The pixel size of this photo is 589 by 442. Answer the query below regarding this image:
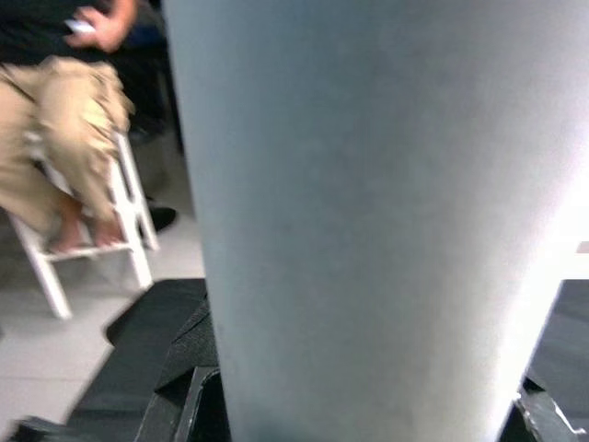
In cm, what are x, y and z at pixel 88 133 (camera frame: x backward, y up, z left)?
(-98.8, 21.8, 54.8)

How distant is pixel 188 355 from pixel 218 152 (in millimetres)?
40

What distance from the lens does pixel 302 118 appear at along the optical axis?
1.76 inches

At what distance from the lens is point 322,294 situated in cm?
5.0

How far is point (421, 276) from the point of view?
0.048 meters

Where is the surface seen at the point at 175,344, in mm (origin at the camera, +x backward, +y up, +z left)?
(-77, -27, 25)

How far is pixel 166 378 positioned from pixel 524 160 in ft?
0.212

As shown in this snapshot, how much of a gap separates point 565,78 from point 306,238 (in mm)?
35

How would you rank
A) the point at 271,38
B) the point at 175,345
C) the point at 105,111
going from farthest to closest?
1. the point at 105,111
2. the point at 175,345
3. the point at 271,38

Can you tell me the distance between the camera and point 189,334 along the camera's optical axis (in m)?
0.077

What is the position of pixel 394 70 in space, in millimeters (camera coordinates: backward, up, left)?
(-42, 16, -11)

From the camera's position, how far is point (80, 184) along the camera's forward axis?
105.1 centimetres

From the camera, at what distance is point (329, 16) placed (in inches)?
1.56

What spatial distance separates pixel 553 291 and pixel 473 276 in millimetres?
20

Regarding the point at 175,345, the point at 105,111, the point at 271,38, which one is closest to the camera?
the point at 271,38

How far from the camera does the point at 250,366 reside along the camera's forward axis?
6.1 cm

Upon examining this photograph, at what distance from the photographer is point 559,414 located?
6.7 centimetres

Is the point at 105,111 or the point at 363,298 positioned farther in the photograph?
the point at 105,111

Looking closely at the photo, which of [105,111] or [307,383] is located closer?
[307,383]

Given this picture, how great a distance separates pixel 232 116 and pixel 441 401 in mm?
53

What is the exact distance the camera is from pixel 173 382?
65 mm

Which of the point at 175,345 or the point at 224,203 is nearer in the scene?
the point at 224,203
